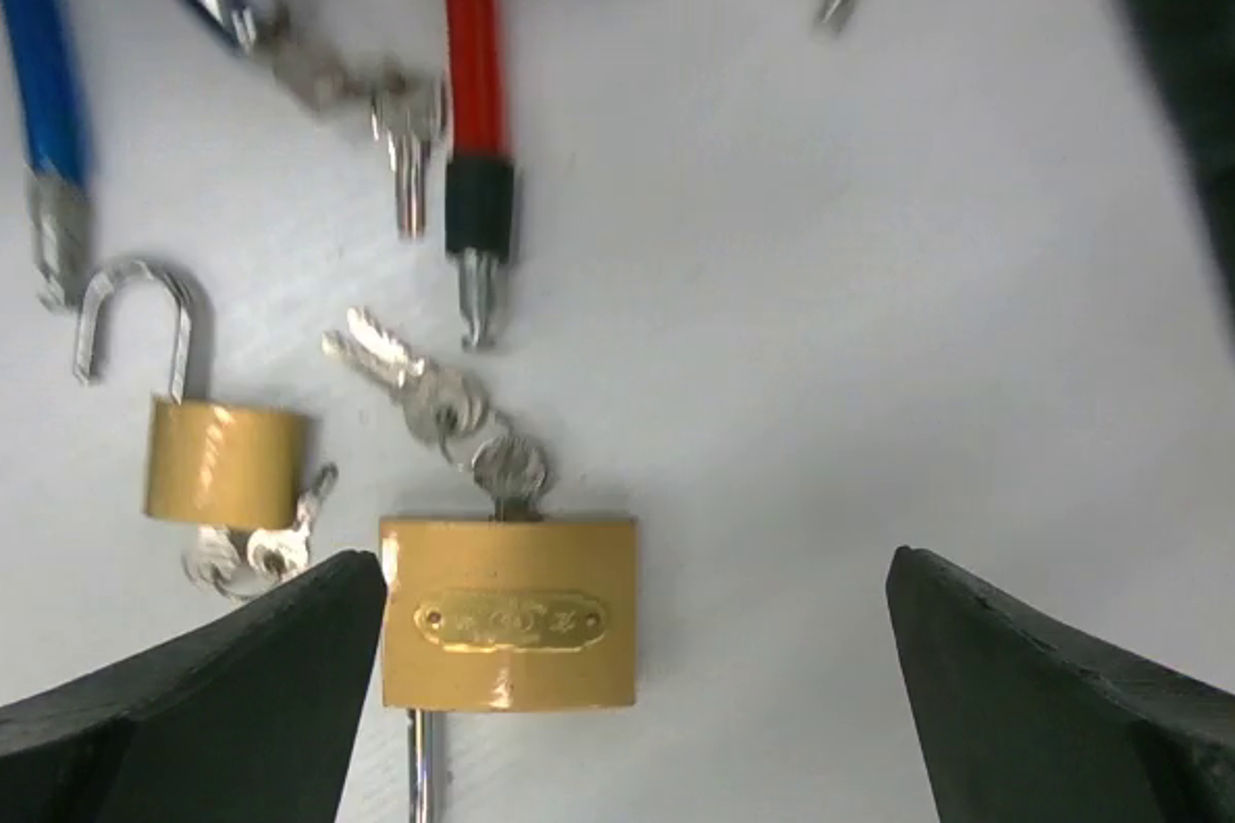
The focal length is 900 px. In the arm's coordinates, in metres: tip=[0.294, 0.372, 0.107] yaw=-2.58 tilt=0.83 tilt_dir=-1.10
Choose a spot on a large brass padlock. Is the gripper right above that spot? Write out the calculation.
Large brass padlock: pixel (510, 614)
Where the gripper would land: (603, 506)
Gap right in the picture ≈ -0.024 m
Gap up in the picture ≈ -0.025 m
Picture right, in the arm's axes = (cos(yaw), sin(yaw)) = (cos(-2.58), sin(-2.58)) = (-0.846, -0.533)
Picture up, in the arm's axes = (-sin(yaw), cos(yaw)) = (0.533, -0.846)
Move = gap right * picture right + gap up * picture up = -0.024 * (-0.846, -0.533) + (-0.025) * (0.533, -0.846) = (0.007, 0.034) m
New position = tip + move = (0.294, 0.372) + (0.007, 0.034) = (0.301, 0.406) m
Distance to move = sqrt(0.007^2 + 0.034^2) = 0.035 m
Lined up (within 0.02 m)? 0.035 >= 0.02, so no
